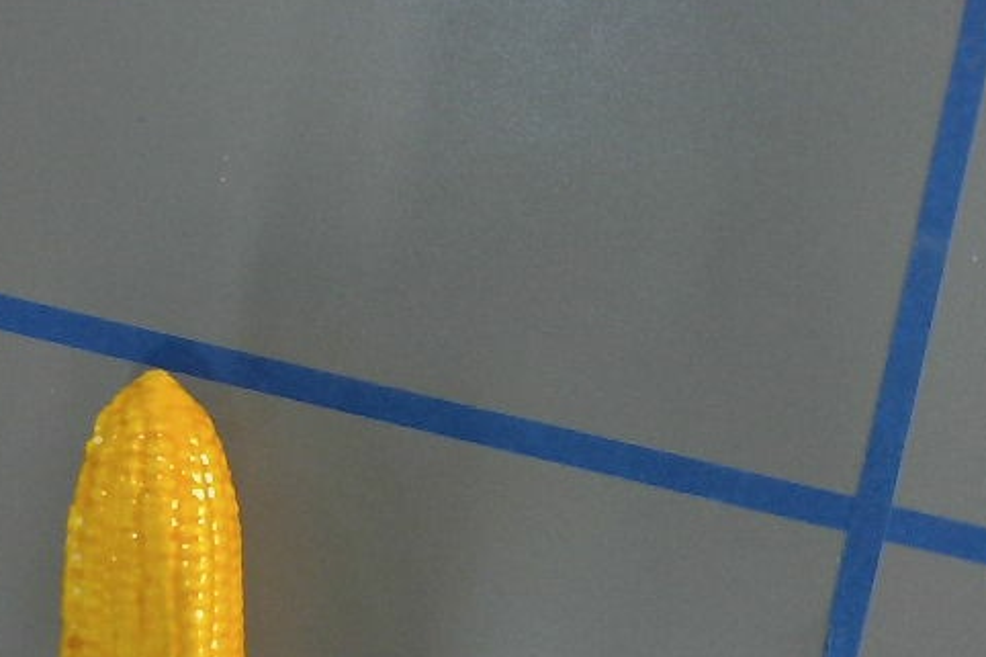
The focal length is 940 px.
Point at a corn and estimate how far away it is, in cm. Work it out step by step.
Position in the image: (152, 651)
Endpoints: (64, 597), (242, 597)
Span in pixels = 242 - 64 = 178 px
Actual span: about 4.4 cm
Distance = focal length * actual span / span in pixels = 940 * 4.4 / 178 = 23.2 cm
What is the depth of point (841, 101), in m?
0.266
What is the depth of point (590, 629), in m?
0.264
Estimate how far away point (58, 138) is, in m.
0.271
